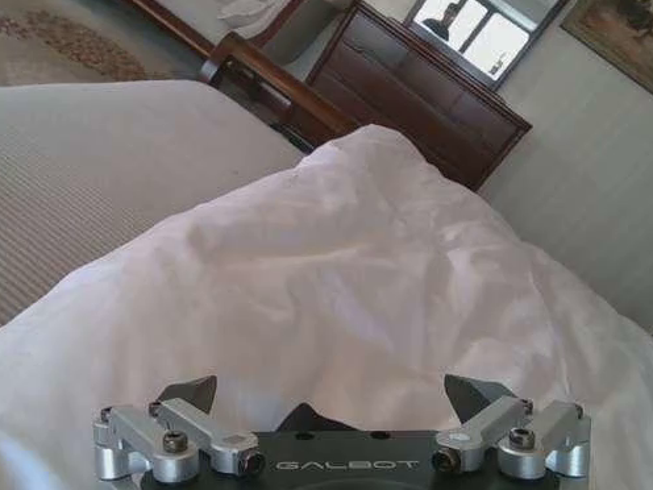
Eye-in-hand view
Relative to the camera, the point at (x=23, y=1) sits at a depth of 2.4 metres.
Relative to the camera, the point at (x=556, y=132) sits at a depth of 3.3 metres.
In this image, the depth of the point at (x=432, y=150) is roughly 3.0 metres.
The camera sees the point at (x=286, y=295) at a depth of 0.4 metres.
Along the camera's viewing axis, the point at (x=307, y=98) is 1.5 metres out.
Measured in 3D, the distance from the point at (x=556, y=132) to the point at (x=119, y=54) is 2.5 metres.
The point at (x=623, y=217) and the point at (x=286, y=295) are 3.5 metres apart.
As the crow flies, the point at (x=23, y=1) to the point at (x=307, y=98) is 1.7 metres.
